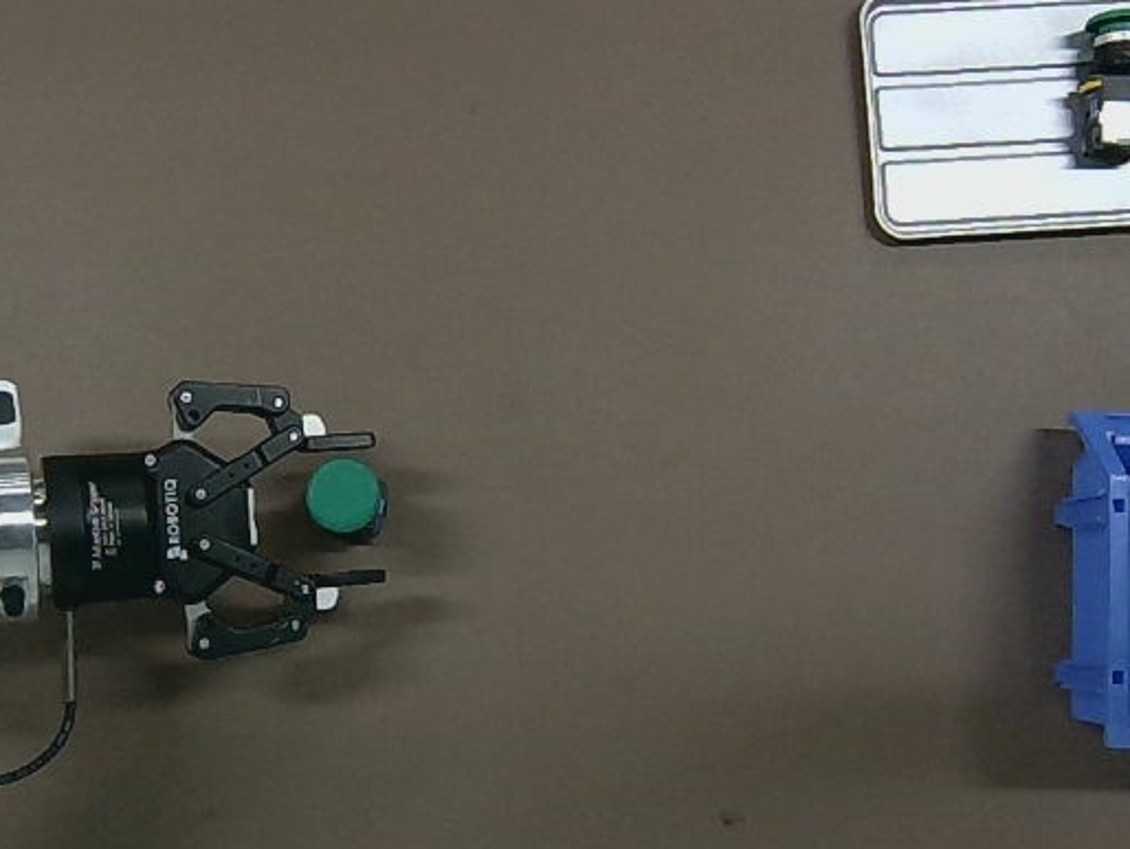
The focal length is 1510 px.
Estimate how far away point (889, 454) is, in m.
0.85
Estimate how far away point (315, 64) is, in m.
0.88
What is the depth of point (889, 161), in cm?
87.3
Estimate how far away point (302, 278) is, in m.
0.86
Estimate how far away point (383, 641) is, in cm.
84.5
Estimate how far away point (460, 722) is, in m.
0.84
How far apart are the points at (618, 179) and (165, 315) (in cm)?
27.2
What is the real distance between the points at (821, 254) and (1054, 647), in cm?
25.7
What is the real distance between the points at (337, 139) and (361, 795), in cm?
37.5
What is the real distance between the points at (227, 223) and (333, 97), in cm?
9.6
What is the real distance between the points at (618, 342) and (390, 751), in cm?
26.5
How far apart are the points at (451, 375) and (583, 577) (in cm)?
13.7
